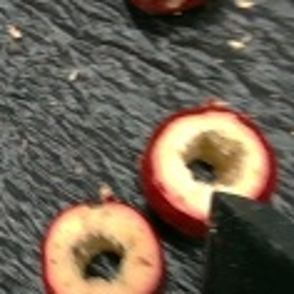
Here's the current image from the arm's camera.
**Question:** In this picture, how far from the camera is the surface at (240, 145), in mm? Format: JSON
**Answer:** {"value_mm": 127}

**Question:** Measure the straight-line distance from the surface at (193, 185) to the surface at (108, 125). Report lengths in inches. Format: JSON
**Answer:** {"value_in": 1.4}

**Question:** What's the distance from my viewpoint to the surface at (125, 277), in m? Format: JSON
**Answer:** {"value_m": 0.119}

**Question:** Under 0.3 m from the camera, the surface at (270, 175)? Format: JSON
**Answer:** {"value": true}

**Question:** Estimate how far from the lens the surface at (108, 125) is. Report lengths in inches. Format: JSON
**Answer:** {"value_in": 5.8}

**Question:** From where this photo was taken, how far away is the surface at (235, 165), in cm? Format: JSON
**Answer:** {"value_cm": 12.7}

